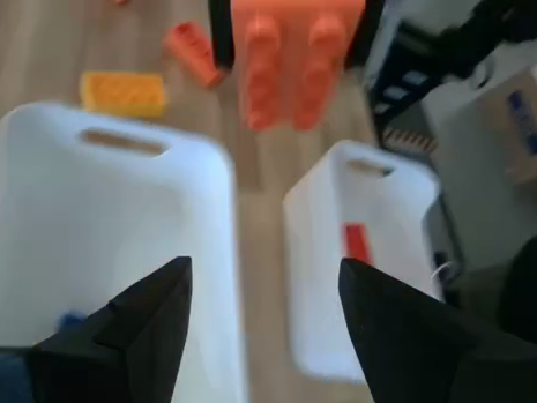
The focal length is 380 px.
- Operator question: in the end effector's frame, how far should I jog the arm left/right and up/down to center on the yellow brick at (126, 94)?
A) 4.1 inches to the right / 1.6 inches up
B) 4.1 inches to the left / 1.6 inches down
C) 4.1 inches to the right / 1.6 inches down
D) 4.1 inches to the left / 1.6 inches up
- D) 4.1 inches to the left / 1.6 inches up
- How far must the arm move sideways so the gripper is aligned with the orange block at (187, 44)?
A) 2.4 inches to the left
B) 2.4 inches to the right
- A) 2.4 inches to the left
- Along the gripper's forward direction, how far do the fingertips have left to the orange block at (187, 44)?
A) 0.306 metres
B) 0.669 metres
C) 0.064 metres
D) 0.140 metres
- A) 0.306 metres
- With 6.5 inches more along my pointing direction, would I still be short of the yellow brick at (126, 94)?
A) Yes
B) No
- A) Yes
